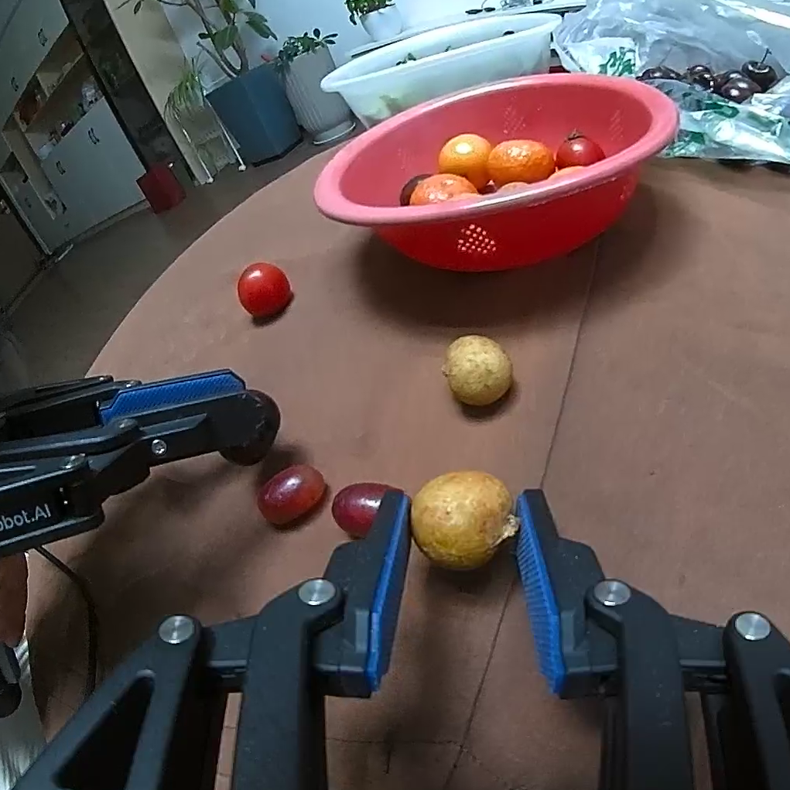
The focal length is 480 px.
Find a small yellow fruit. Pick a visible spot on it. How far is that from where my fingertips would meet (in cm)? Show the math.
Where the fingertips would meet: at (465, 514), depth ≈ 12.9 cm
Small yellow fruit: at (479, 368), depth ≈ 16.6 cm
Forward = object depth - fingertip depth = 16.6 - 12.9 = 3.7 cm
Right of the fingertips ≈ 0.5 cm
Down from the fingertips ≈ -4.2 cm
Straight-line distance = sqrt(forward^2 + right^2 + down^2) = sqrt(3.7^2 + 0.5^2 + (-4.2)^2) = 5.6 cm
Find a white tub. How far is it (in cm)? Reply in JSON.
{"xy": [479, 51], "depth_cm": 28.7}
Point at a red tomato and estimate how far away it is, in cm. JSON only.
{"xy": [264, 288], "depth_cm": 25.2}
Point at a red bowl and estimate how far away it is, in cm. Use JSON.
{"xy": [530, 225], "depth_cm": 18.5}
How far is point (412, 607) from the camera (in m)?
0.135
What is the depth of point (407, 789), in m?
0.095
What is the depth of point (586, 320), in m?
0.194
